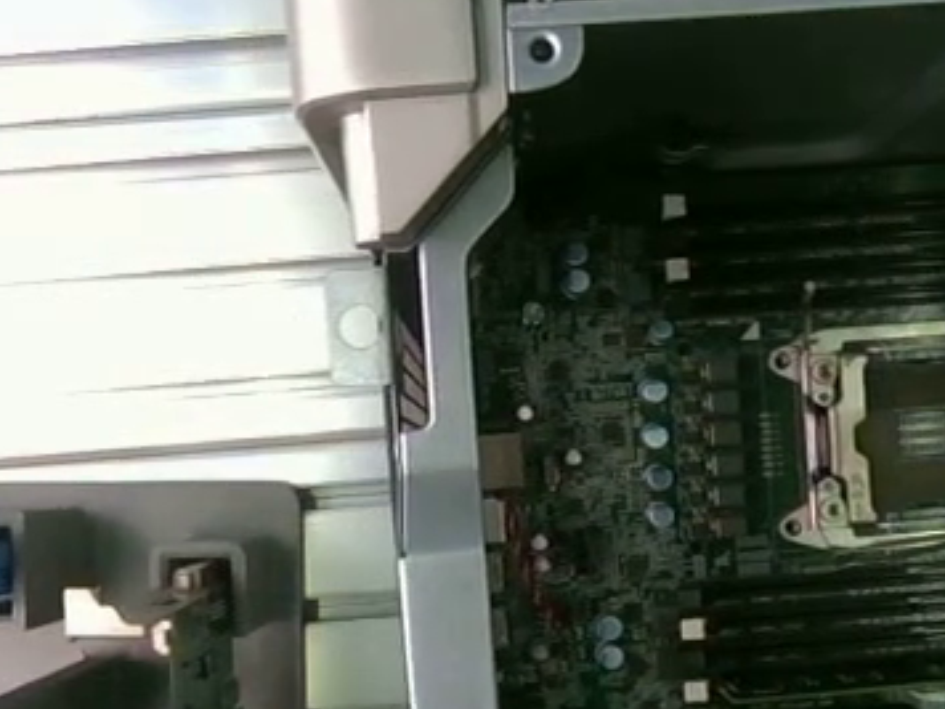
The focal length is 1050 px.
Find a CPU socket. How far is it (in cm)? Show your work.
Location: (927, 444)
Edges: (916, 322), (930, 534)
Apparent span = √((930 − 916)² + (534 − 322)²) = 212 px
Real span ≈ 7.1 cm
Distance = focal length × real span ÷ apparent span = 1050 × 7.1 ÷ 212 = 35.2 cm
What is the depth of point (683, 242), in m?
0.337
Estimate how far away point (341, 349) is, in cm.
21.6
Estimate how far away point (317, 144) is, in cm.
22.2
